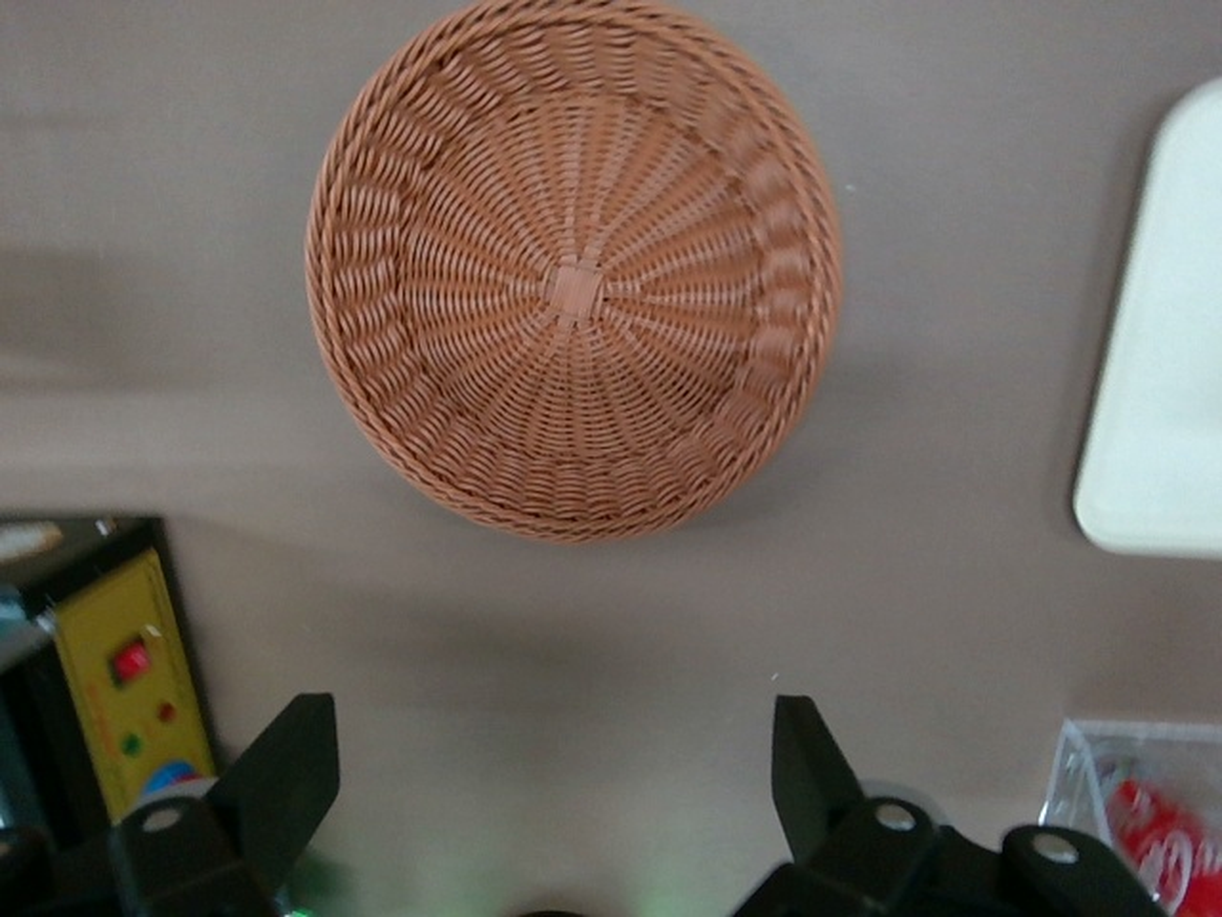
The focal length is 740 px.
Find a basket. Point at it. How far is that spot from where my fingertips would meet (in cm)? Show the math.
Where the fingertips would meet: at (561, 705), depth ≈ 16.3 cm
Basket: at (575, 239), depth ≈ 43.9 cm
Ahead = object depth − fingertip depth = 43.9 − 16.3 = 27.6 cm
Right of the fingertips ≈ -1.2 cm
Down from the fingertips ≈ -18.8 cm
Distance = √(ahead² + right² + down²) = √(27.6² + (-1.2)² + (-18.8)²) = 33.4 cm
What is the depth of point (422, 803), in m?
0.601
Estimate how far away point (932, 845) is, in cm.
9.9
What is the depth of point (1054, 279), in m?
0.429
